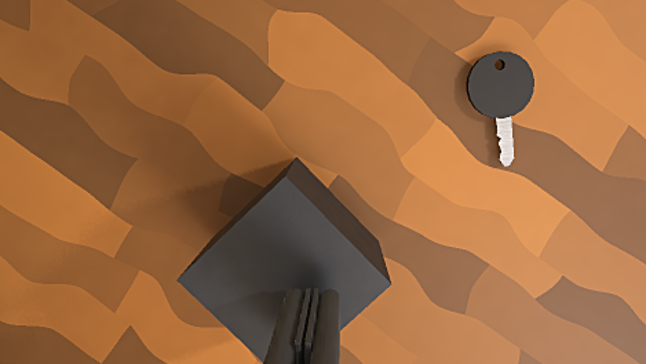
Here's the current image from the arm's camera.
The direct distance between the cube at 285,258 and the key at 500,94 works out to 103 mm.
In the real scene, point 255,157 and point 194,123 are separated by 27 mm, point to point.
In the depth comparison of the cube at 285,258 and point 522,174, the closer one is the cube at 285,258.
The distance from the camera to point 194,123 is 201 mm.
